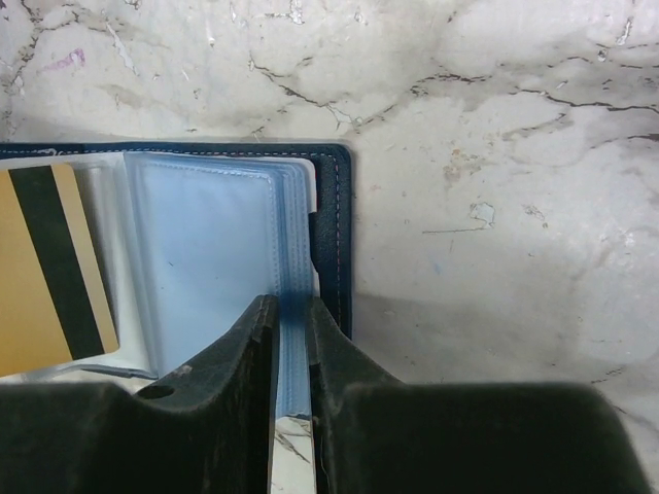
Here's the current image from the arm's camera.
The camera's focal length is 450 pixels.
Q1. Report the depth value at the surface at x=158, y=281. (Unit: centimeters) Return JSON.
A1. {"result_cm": 16.5}

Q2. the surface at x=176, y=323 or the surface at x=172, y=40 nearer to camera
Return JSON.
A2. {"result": "surface at x=172, y=40"}

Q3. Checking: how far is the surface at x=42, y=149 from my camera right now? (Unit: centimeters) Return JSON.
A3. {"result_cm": 17.0}

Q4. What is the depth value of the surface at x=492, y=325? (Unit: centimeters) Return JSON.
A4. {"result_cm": 13.6}

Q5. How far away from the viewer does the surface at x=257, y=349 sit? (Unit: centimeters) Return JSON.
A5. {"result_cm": 9.8}

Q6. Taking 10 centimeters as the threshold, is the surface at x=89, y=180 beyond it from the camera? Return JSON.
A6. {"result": true}

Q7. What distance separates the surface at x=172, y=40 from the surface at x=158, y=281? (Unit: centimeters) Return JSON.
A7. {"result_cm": 8.4}

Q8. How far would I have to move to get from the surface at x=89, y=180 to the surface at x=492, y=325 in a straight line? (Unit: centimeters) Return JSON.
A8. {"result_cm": 14.5}

